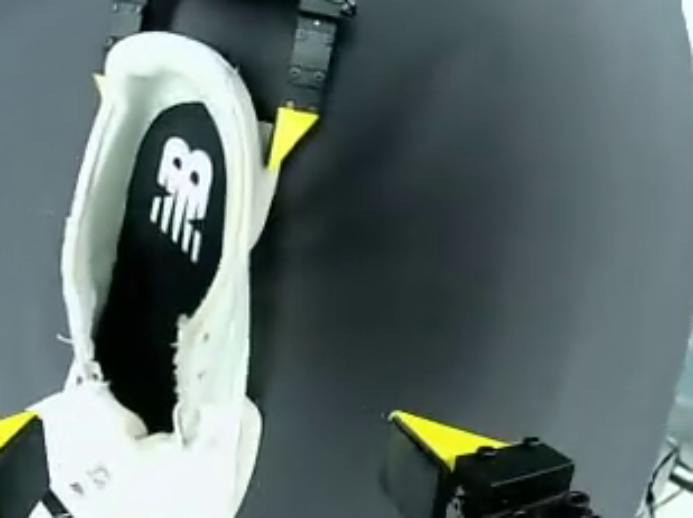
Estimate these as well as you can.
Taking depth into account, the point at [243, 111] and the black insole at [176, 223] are 74 mm apart.
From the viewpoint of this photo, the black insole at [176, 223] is 227 mm away.
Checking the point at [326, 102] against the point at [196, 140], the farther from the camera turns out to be the point at [326, 102].
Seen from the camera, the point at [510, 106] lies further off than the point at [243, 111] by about 105 mm.
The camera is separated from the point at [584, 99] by 303 mm.
